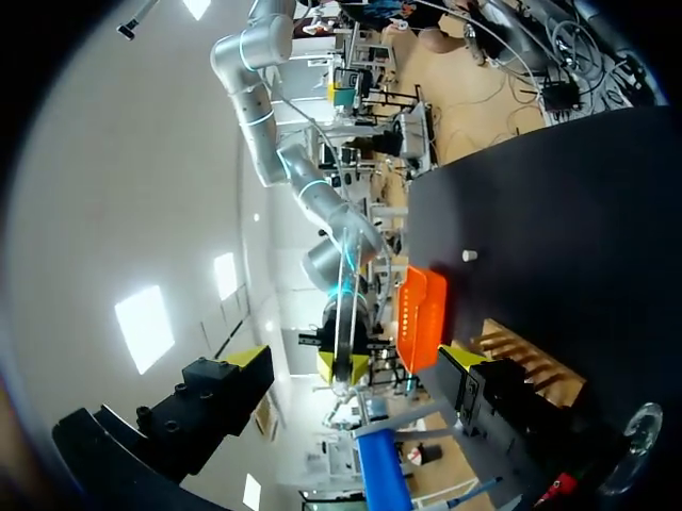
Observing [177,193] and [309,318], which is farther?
[309,318]

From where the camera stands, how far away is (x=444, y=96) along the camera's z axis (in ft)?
4.922

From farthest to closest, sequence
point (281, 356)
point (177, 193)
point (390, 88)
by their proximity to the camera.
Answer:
1. point (281, 356)
2. point (390, 88)
3. point (177, 193)

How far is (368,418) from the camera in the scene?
268.4 cm

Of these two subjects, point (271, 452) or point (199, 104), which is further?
point (271, 452)

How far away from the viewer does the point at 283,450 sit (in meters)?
3.538

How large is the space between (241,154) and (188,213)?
1.894 metres

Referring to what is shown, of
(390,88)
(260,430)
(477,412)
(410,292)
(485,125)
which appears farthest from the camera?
(260,430)

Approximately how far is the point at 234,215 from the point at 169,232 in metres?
1.814

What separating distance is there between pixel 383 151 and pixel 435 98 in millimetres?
845

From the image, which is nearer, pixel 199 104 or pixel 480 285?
pixel 480 285

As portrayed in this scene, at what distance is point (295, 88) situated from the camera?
4.387 metres

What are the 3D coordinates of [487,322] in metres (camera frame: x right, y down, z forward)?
(0.250, 0.103, 0.357)

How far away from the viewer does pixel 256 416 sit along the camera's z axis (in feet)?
9.969

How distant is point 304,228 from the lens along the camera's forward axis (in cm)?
523.6

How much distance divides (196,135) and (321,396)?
631.0cm

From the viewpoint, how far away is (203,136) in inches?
80.95

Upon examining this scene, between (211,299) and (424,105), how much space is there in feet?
11.011

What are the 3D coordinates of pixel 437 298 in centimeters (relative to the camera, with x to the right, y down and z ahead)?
(21.5, 8.1, 54.3)

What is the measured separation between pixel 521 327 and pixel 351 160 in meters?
3.870

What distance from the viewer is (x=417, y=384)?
2.535m

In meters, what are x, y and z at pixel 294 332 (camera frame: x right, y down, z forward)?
(-1.559, 1.782, 5.791)

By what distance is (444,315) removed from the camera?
0.557 metres
